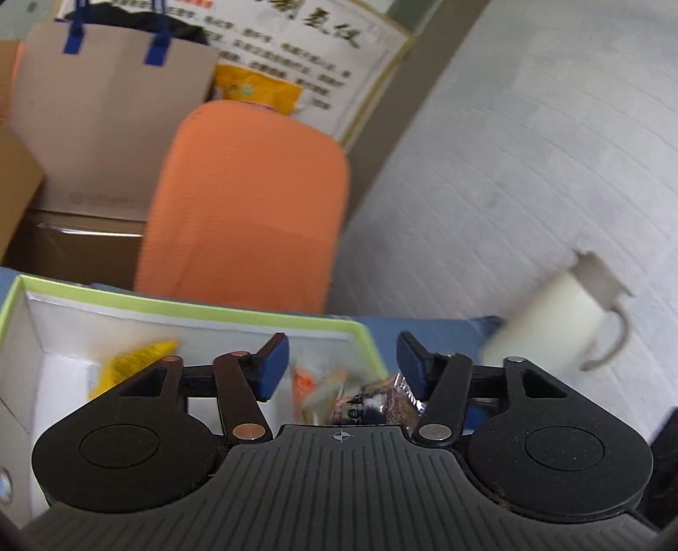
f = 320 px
At what distance from the camera does the orange chair at 246,212 appear in inches?
Answer: 21.0 inches
The open green box at 191,307 and the yellow packet at 131,365: which one is nearer to the camera?
Answer: the yellow packet
Pick the nearer of the brown paper bag at 106,106 and the surface at 433,227.
Answer: the brown paper bag at 106,106
How much distance lies between the surface at 210,340 and the white jug at 559,322, point to point in inches?
Answer: 17.4 inches
If I drew a straight line from the surface at 576,106 to the open green box at 191,307, how long would it be in inches?
Answer: 29.3 inches
Between the yellow packet at 131,365 and the orange chair at 246,212, how far is it in inches?
Answer: 15.7 inches
What's the camera's distance to the surface at 126,104 in inches?
Answer: 16.4 inches
